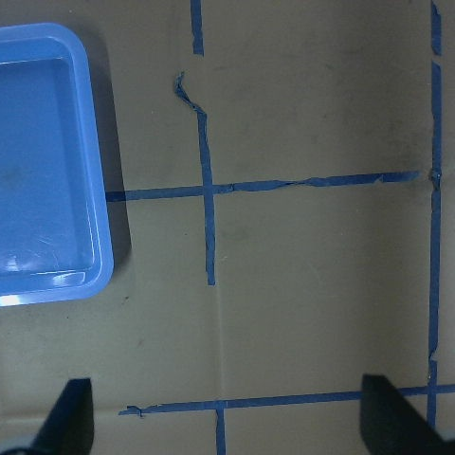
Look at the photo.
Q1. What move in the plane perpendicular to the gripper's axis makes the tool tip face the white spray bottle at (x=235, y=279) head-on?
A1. Not in the image

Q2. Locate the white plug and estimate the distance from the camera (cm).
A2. Not in the image

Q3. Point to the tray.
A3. (x=99, y=171)

